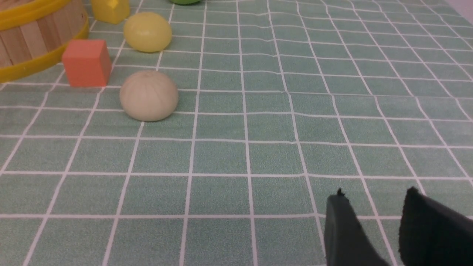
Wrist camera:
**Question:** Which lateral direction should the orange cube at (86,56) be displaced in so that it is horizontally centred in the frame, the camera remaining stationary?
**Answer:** right

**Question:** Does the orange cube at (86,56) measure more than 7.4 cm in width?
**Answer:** no

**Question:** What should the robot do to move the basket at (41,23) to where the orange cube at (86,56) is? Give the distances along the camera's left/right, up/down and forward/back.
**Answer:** 5.3 cm to the right / 3.8 cm down / 1.5 cm back

